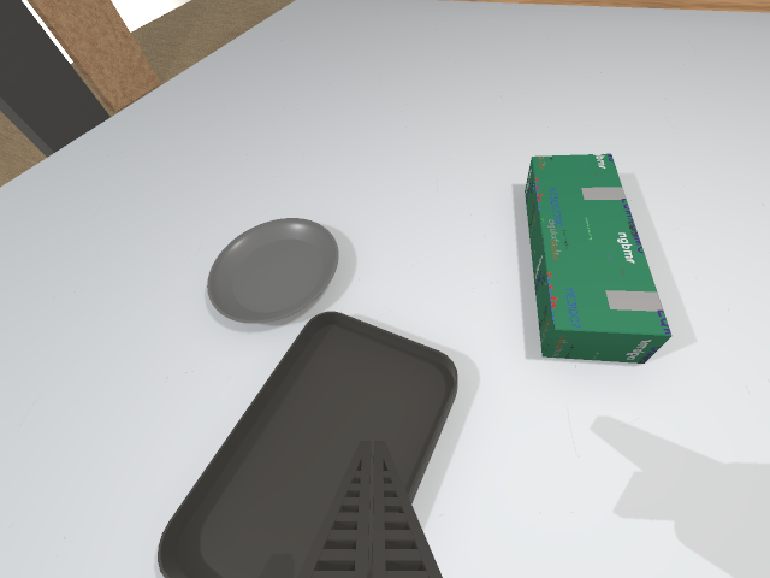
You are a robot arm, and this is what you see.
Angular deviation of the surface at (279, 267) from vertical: 90 degrees
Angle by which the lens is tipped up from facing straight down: 37 degrees
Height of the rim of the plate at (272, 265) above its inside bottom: 1.2 centimeters
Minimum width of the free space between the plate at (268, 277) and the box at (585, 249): 17.9 centimeters
